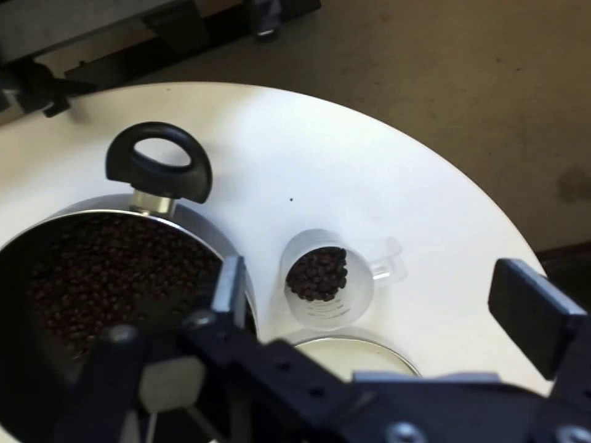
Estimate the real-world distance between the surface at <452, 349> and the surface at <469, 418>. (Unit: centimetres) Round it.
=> My estimate is 49 centimetres.
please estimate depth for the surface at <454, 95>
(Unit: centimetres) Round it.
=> Its depth is about 134 centimetres.
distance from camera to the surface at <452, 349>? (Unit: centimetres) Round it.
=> 54 centimetres from the camera.
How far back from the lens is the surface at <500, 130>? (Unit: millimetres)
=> 1377 millimetres from the camera.
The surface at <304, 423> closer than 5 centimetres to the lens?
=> Nope.
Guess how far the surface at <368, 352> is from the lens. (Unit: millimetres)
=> The surface at <368, 352> sits about 516 millimetres away.
